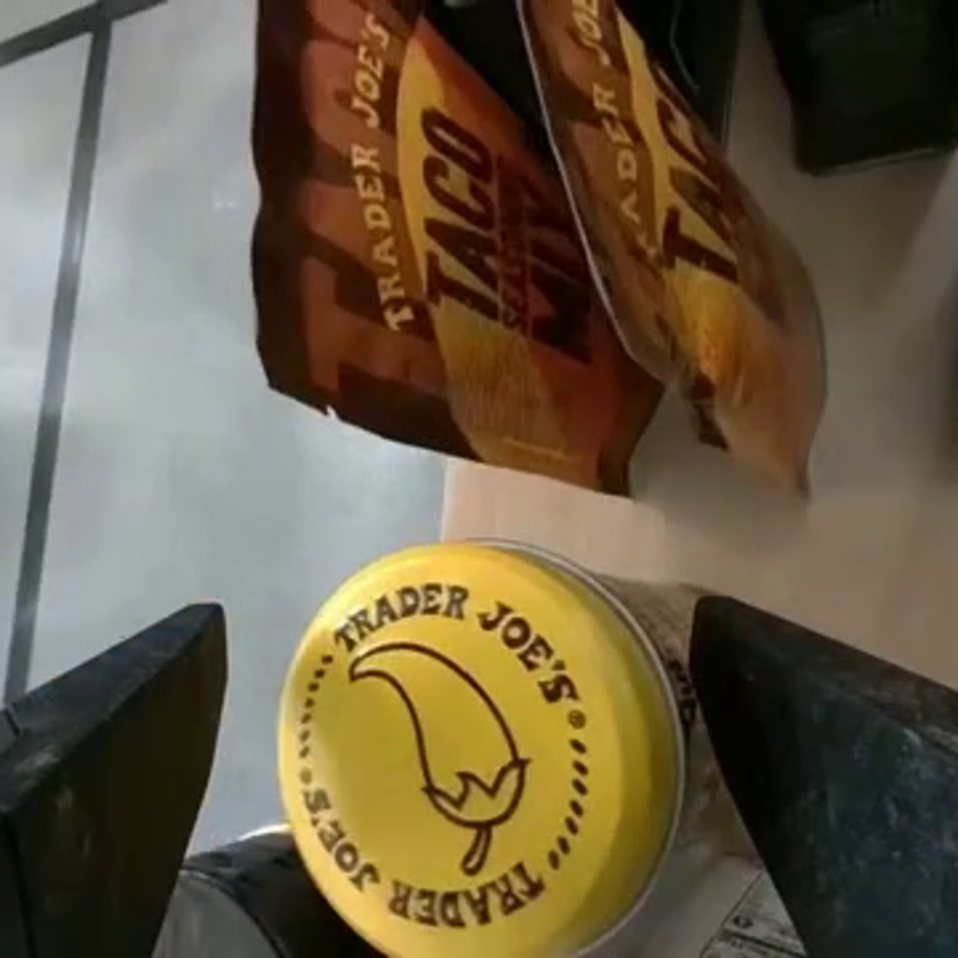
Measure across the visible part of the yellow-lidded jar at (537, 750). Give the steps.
Actual span ≈ 4.5 cm
Edge pixels: (280, 750), (685, 750)
Span in the image = 685 − 280 = 405 px
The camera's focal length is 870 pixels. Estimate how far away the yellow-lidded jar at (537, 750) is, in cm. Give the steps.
Depth = focal length × actual span ÷ span in the image = 870 × 4.5 ÷ 405 = 9.7 cm
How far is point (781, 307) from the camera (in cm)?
14.8
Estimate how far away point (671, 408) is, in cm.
19.5
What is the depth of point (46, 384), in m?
1.847
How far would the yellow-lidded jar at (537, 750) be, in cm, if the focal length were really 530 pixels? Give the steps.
Depth = focal length × actual span ÷ span in the image = 530 × 4.5 ÷ 405 = 5.9 cm
